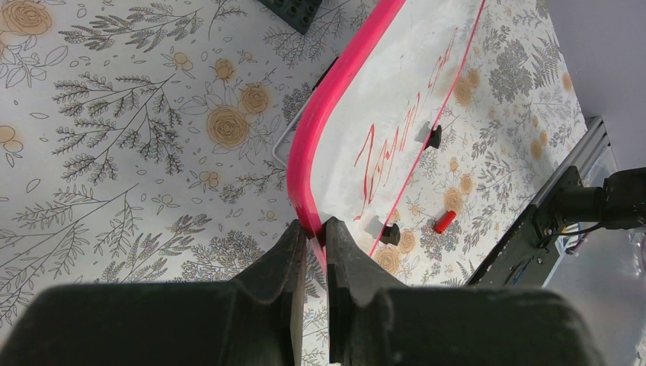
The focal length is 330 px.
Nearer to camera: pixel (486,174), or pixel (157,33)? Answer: Pixel (157,33).
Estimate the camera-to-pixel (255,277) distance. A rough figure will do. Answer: 8 centimetres.
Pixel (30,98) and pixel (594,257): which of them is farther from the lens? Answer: Pixel (594,257).
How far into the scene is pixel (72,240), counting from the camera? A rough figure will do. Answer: 24 centimetres.
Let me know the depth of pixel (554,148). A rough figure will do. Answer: 64 centimetres.
